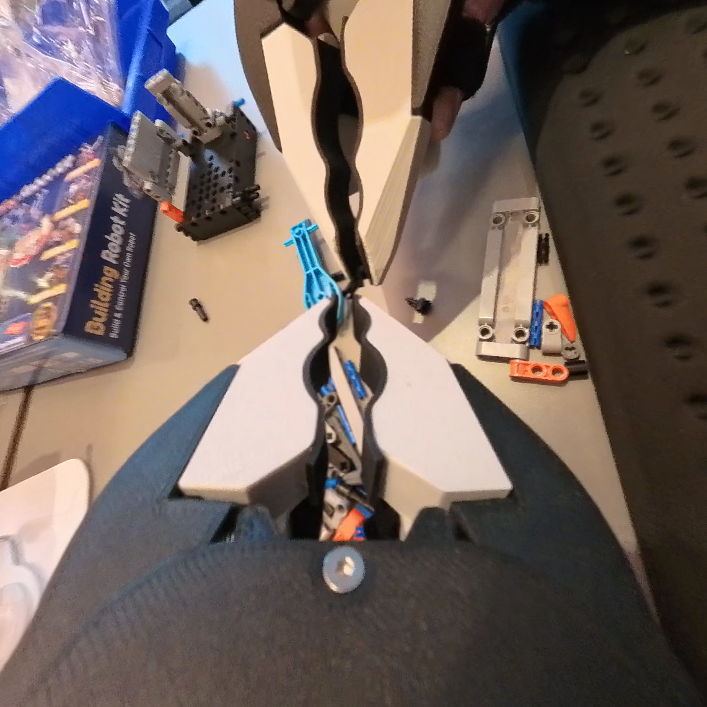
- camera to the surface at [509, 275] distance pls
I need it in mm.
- 179 mm
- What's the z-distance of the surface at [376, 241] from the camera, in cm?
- 13.4 cm
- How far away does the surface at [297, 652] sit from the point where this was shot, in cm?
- 4.4 cm
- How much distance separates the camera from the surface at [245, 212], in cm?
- 26.5 cm
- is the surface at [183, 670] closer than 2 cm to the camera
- No
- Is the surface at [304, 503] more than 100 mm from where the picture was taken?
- Yes
